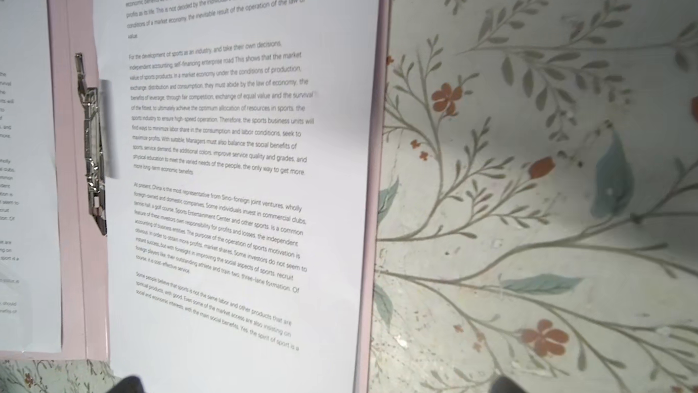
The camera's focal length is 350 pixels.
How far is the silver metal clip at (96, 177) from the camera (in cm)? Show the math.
Actual size ≈ 10.6 cm
Edges: (88, 87), (102, 233)
Size in the image = √((102 − 88)² + (233 − 87)²) = 147 px
Distance = focal length × actual size / size in the image = 350 × 10.6 / 147 = 25.2 cm
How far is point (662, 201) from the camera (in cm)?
12.6
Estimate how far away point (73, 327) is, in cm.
30.1
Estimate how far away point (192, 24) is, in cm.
21.4
